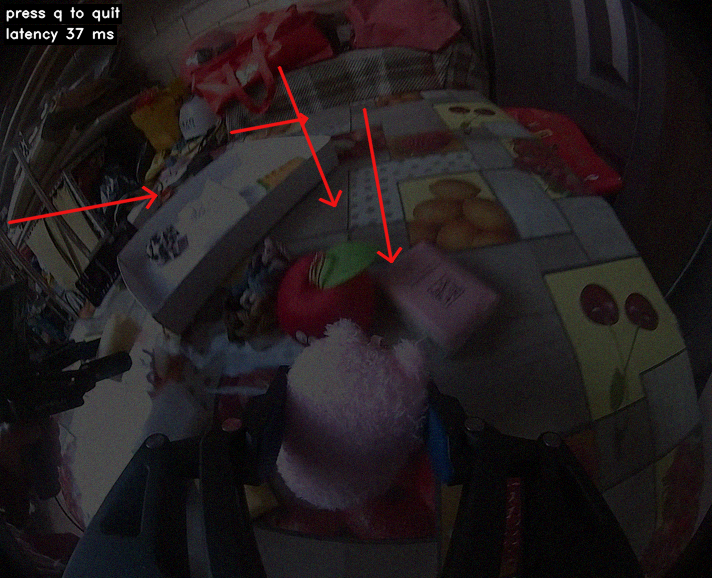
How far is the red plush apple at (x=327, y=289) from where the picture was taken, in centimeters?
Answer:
16.3
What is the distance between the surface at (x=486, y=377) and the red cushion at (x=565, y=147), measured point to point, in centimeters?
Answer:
61.3
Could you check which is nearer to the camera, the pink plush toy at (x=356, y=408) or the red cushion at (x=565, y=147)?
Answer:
pink plush toy
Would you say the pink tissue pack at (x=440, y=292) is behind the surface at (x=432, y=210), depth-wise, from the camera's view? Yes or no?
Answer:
No
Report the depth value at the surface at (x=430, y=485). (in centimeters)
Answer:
12.4
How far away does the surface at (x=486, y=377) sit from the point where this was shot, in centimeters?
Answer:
15.1
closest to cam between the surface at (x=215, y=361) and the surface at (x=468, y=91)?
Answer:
surface at (x=215, y=361)
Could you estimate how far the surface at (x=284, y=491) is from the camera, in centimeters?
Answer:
13.9
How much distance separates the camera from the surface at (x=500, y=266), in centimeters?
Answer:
19.4
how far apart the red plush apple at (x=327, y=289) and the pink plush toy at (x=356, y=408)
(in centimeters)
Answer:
9.0
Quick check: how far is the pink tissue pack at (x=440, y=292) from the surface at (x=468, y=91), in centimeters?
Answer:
54.7
